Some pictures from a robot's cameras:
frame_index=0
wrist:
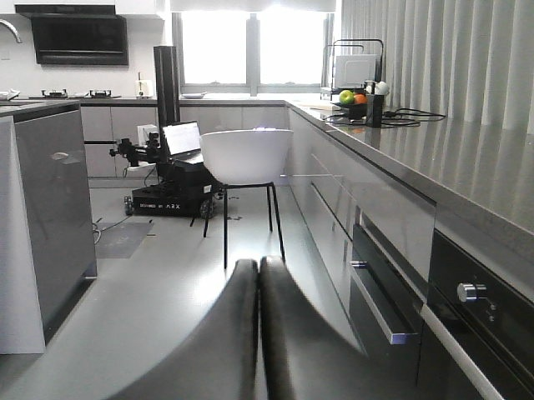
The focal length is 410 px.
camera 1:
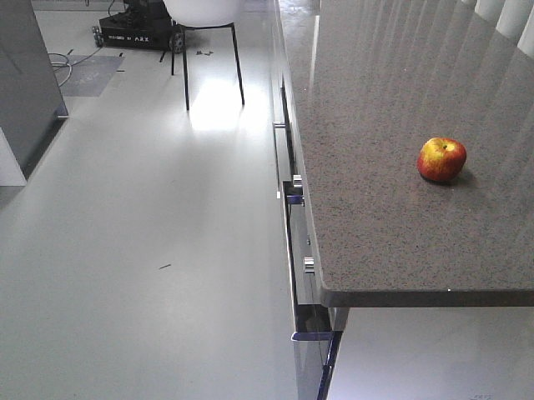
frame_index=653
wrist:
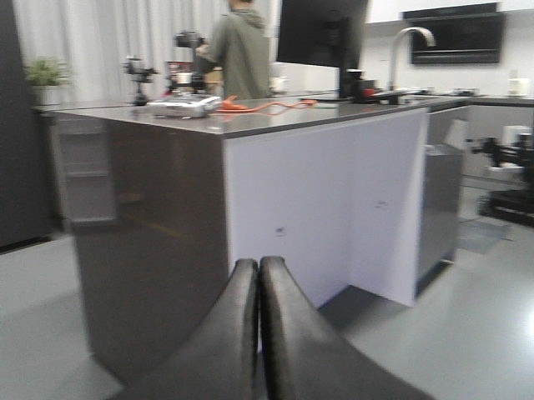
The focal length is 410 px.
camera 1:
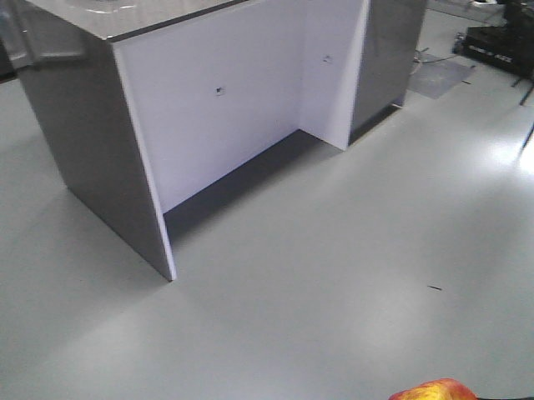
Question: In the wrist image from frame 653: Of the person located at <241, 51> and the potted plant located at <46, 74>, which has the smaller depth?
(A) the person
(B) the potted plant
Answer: (A) the person

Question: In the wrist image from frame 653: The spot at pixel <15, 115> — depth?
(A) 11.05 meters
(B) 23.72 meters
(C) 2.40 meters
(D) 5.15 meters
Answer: (C) 2.40 meters

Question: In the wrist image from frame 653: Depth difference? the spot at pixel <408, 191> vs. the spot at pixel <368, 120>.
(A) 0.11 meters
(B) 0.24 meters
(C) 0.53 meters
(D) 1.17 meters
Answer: (C) 0.53 meters

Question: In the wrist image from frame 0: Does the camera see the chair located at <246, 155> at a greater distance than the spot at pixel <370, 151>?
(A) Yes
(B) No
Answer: (A) Yes

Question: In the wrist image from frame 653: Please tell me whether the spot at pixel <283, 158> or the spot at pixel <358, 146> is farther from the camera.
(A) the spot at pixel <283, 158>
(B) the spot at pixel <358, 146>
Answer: (B) the spot at pixel <358, 146>

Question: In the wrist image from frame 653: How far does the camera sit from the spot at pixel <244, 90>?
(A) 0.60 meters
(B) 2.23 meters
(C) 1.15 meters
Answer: (B) 2.23 meters

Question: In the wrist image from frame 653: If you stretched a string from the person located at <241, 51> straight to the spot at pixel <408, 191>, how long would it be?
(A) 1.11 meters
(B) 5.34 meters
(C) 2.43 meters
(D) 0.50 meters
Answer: (A) 1.11 meters

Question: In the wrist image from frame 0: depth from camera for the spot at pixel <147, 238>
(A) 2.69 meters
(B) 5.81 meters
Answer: (A) 2.69 meters

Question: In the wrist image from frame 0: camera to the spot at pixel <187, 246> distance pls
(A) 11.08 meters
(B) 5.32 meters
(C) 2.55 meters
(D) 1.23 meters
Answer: (C) 2.55 meters

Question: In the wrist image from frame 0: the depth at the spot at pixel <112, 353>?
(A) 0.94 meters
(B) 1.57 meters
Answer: (B) 1.57 meters

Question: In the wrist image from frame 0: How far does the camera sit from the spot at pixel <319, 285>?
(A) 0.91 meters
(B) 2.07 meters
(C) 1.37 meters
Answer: (B) 2.07 meters

